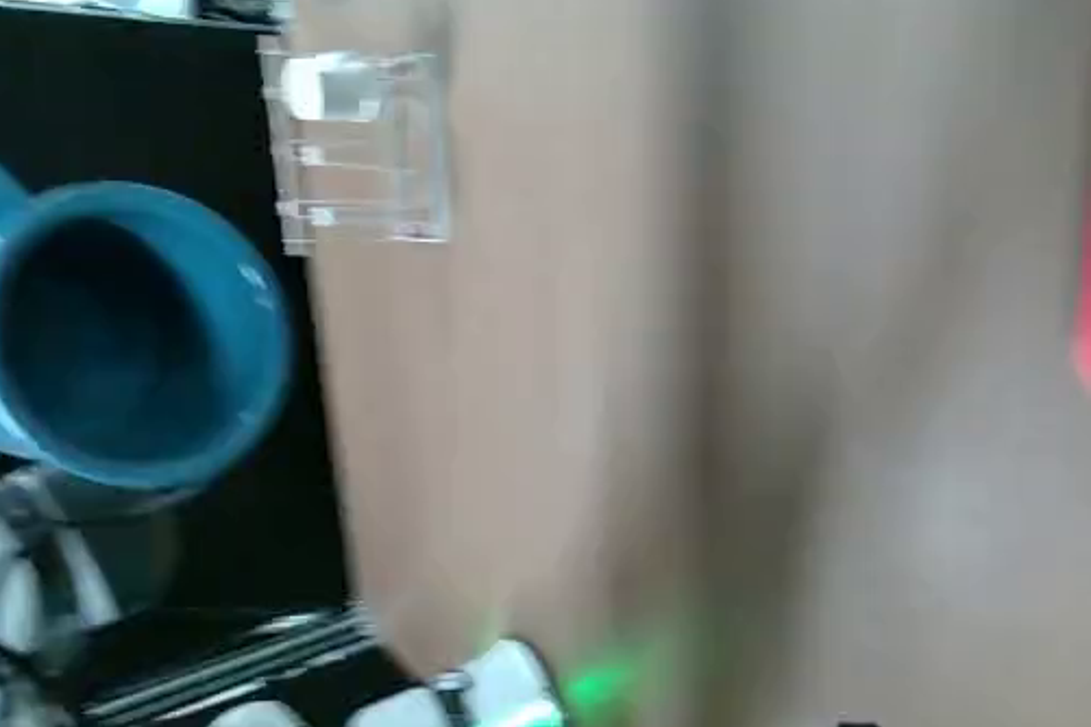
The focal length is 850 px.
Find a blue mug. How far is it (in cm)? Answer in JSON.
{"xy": [118, 325], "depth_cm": 27.2}
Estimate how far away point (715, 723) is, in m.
0.84
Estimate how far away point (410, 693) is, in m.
1.08
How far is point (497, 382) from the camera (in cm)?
102.4
